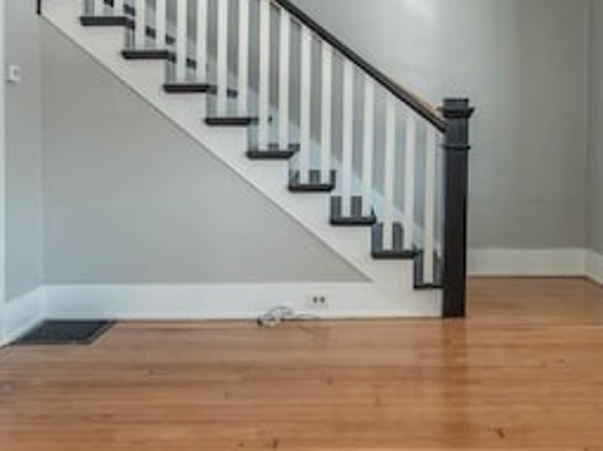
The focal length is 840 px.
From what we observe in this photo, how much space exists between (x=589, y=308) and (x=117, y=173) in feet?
9.58

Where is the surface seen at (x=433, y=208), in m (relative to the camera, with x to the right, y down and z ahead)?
(0.79, -0.10, 4.97)

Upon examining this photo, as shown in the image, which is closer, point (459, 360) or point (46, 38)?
point (459, 360)

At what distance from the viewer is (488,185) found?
248 inches

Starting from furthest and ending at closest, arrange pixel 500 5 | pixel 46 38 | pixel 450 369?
pixel 500 5, pixel 46 38, pixel 450 369

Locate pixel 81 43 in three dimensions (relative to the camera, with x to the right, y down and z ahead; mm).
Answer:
(-1263, -1052, 4840)

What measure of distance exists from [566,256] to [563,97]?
3.87 feet

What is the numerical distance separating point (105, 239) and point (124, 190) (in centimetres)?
31

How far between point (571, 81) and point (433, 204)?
1.98 metres

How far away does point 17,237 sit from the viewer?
15.1 ft

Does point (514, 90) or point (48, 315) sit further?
point (514, 90)

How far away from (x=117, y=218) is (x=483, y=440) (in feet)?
9.02

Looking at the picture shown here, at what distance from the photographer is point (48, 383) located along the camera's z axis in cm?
367

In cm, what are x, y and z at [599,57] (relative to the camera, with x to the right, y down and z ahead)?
(213, -120, 591)

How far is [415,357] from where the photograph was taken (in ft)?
13.2

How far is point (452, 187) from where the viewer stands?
186 inches

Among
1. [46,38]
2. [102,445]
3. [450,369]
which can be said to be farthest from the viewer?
[46,38]

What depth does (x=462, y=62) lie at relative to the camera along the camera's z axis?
6.20m

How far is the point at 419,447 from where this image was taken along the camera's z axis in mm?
2857

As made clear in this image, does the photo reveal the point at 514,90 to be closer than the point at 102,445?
No

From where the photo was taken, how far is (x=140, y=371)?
384 centimetres

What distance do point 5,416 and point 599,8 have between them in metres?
4.77

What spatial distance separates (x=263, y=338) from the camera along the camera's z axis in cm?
443
